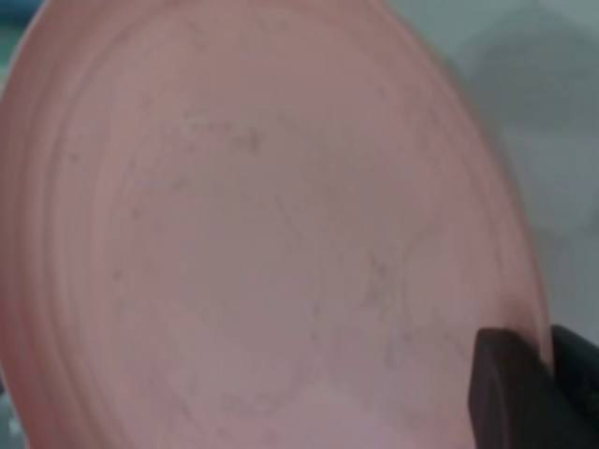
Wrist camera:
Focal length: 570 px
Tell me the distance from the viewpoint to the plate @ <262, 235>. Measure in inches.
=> The camera sees the plate @ <262, 235> at a depth of 6.8 in.
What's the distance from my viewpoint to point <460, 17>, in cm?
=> In this image, the depth of point <460, 17> is roughly 18.5 cm.
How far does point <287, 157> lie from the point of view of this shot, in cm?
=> Point <287, 157> lies at roughly 16.4 cm from the camera.
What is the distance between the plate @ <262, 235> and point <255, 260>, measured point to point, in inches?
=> Measured in 3D, the distance from the plate @ <262, 235> to point <255, 260> is 0.3 in.
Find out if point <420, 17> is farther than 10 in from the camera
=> no
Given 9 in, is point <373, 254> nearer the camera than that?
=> yes
